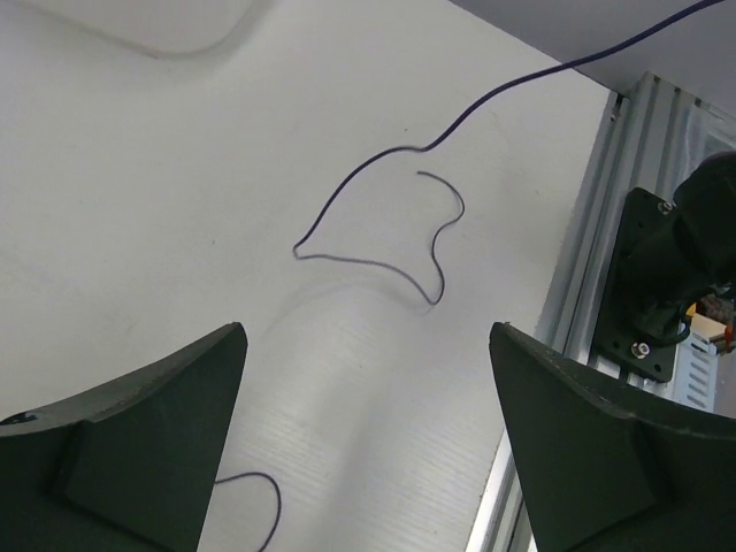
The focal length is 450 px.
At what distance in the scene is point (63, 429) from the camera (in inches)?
2.69

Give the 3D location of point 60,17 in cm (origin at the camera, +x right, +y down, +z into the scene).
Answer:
(-26.3, -24.9, 41.0)

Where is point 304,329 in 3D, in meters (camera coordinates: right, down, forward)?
(-0.036, 0.029, 0.333)

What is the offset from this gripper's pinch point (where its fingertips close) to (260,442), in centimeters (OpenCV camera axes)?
(-5.9, 8.2, 14.7)

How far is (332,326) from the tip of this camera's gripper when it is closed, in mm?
189

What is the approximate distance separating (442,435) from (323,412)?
87 mm

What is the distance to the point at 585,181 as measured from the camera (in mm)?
459

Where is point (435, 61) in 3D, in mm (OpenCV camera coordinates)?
(90, -251, 486)

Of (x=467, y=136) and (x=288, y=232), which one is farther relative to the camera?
(x=467, y=136)

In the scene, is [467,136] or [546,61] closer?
[467,136]

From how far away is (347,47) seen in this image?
468 mm

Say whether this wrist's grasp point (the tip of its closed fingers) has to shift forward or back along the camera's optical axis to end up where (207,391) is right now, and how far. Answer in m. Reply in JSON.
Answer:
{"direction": "back", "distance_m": 0.031}

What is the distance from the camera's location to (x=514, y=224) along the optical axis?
0.414m

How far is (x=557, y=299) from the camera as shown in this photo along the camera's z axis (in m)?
0.390

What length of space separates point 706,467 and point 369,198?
13.99 inches

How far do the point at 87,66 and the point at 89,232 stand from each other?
17.1cm

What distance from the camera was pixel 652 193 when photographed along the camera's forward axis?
1.484 ft

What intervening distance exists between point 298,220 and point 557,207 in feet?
0.835

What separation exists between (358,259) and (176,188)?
0.155m

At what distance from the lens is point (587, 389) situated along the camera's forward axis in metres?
0.089

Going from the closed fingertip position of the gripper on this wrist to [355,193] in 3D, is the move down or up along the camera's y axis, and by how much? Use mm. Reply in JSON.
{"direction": "up", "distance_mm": 101}

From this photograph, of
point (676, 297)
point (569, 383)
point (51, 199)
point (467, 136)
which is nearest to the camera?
point (569, 383)

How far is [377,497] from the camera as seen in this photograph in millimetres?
296

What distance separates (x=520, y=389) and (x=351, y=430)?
0.682ft

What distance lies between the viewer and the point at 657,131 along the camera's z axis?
51.6 centimetres

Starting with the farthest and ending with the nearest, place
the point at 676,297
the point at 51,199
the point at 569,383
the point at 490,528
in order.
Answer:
the point at 676,297, the point at 51,199, the point at 490,528, the point at 569,383
